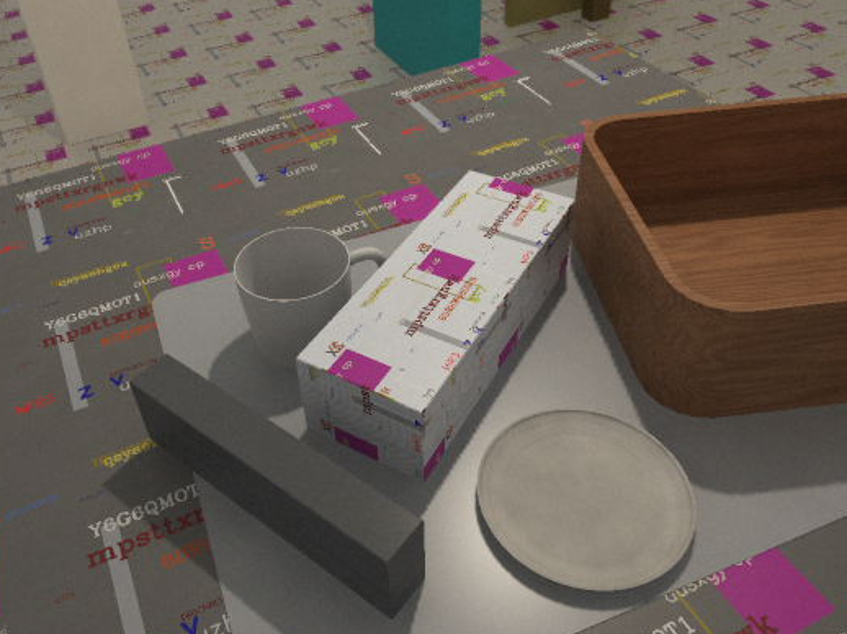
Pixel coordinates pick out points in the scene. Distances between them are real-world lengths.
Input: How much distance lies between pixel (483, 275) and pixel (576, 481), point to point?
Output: 16 centimetres
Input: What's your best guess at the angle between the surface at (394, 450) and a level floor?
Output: 90 deg
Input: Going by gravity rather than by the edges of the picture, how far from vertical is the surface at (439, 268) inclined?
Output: 90 deg
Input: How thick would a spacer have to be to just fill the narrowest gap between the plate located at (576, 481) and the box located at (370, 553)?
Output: 5 centimetres
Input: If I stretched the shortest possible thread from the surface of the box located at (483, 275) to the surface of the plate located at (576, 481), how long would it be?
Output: 3 centimetres
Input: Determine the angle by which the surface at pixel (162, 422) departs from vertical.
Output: 0 deg
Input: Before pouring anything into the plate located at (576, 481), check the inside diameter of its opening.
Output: 13 centimetres
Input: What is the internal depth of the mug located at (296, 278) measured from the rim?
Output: 7 centimetres
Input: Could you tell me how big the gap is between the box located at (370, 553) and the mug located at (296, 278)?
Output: 7 centimetres
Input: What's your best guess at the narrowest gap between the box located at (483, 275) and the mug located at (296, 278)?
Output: 1 centimetre
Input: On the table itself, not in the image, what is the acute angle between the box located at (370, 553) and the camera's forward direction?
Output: 53 deg
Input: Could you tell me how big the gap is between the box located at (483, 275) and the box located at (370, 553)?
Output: 4 centimetres
